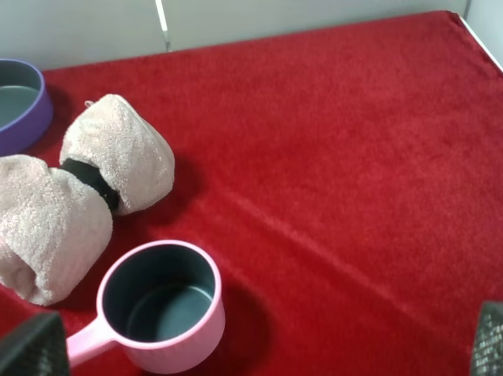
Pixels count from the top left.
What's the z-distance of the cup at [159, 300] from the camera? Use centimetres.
42.0 cm
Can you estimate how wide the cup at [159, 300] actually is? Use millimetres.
86 mm
